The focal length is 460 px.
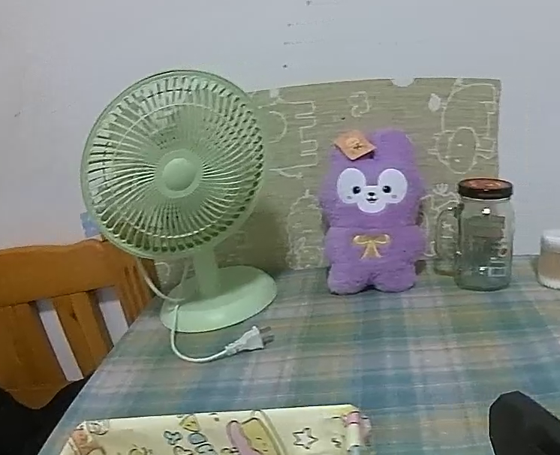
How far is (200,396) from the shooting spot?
0.454m

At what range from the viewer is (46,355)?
0.868m

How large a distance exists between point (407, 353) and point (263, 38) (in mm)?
484

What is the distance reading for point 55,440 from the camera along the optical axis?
1.404 feet

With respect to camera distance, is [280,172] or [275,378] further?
[280,172]

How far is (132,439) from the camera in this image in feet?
0.904

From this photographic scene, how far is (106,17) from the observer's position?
0.670 meters

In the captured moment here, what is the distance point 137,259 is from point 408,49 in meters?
0.514

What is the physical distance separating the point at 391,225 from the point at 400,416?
0.926 feet

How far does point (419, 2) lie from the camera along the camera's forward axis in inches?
23.30

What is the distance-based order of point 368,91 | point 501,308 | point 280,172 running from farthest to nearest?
point 280,172 → point 368,91 → point 501,308

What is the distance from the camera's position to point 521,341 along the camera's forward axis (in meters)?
0.438

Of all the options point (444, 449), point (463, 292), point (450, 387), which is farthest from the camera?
point (463, 292)

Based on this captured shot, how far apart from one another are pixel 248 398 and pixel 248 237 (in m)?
0.338

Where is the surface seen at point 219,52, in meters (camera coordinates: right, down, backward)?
(-0.103, -0.264, -0.663)

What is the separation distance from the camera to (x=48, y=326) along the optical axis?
2.801ft

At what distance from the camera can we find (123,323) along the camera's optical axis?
0.822 metres

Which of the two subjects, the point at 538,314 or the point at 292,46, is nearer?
the point at 538,314

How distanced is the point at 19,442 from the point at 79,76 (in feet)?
2.149

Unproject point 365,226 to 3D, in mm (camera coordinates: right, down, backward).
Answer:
(110, -2, -596)

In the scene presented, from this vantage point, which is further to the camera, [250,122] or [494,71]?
[494,71]

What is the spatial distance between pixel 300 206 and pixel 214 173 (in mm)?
223

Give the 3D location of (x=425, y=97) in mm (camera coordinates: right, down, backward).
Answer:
(195, -195, -630)
